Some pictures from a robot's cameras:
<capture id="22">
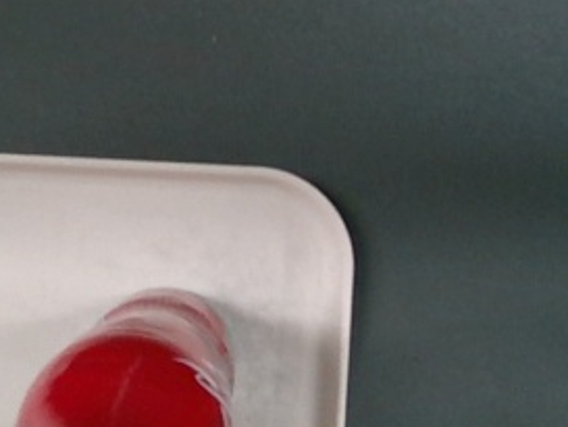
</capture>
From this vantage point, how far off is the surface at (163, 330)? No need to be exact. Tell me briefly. Roughly 205mm from the viewpoint.
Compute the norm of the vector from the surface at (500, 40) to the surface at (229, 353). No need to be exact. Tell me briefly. It comes to 154mm.
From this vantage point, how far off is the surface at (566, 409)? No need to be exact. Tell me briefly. It's roughly 316mm from the lens.
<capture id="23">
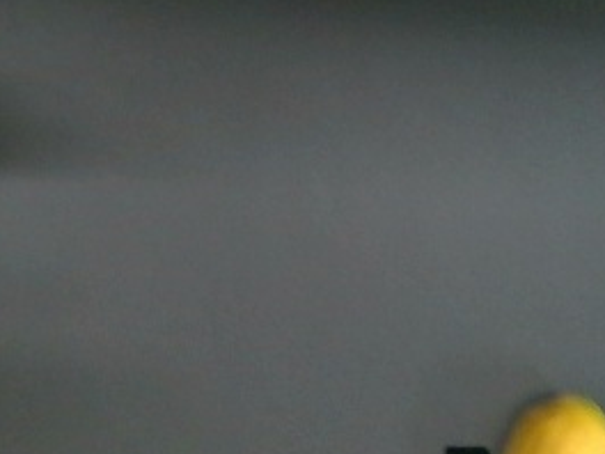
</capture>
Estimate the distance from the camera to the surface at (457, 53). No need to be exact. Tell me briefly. That's 492mm.
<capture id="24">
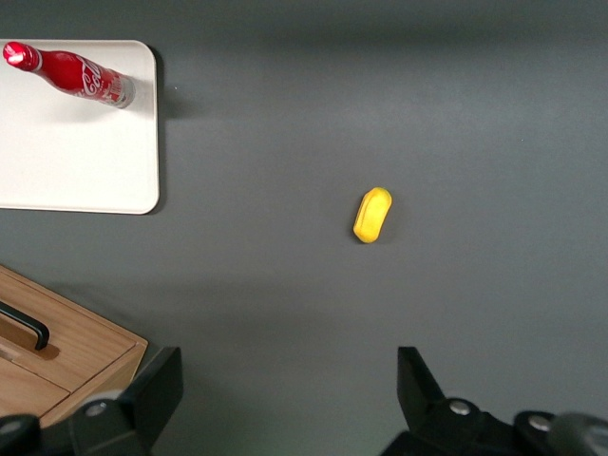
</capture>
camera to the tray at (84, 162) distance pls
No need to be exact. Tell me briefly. I'd say 590mm.
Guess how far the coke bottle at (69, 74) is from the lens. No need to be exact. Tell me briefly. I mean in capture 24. About 451mm.
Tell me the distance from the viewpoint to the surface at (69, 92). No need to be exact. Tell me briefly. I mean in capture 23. The surface at (69, 92) sits about 457mm away.
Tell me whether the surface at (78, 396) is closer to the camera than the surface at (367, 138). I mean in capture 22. yep
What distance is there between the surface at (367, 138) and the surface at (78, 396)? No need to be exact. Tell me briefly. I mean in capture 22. Around 173mm, point to point.
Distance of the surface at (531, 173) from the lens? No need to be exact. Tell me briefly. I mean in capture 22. Roughly 315mm from the viewpoint.
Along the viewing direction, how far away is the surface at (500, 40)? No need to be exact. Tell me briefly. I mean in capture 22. Around 314mm.
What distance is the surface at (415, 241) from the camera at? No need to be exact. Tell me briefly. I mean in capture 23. I'd say 502mm.
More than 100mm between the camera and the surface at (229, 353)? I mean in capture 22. yep
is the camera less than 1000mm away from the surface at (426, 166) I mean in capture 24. yep
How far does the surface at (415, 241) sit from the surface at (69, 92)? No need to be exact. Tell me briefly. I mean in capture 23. roughly 207mm
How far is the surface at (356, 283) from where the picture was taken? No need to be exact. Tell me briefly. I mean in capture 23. The depth is 499mm.
